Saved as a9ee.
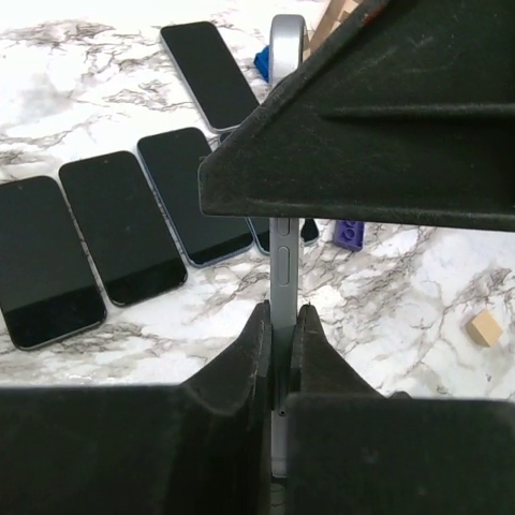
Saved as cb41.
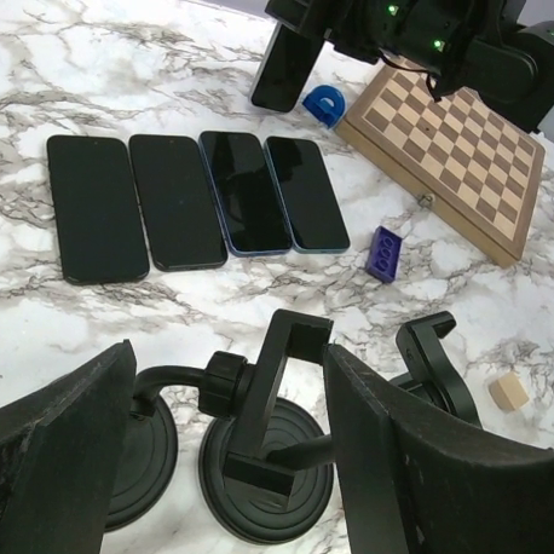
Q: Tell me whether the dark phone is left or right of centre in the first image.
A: left
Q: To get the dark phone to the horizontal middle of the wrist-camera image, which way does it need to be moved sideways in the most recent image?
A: right
